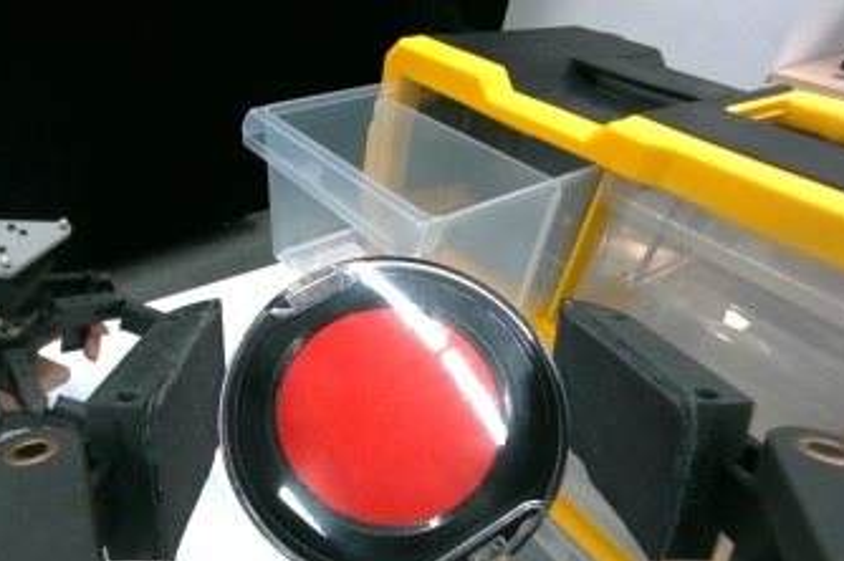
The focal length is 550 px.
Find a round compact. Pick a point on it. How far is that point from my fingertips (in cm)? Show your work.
Where the fingertips would meet: at (386, 334), depth ≈ 11.2 cm
Round compact: at (392, 405), depth ≈ 8.2 cm
Ahead = object depth - fingertip depth = 8.2 - 11.2 = -3.0 cm
Right of the fingertips ≈ -0.1 cm
Down from the fingertips ≈ 0.9 cm
Straight-line distance = sqrt(ahead^2 + right^2 + down^2) = sqrt((-3.0)^2 + (-0.1)^2 + 0.9^2) = 3.1 cm
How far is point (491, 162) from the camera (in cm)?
23.7
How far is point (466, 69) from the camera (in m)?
0.253
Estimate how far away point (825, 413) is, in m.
0.191
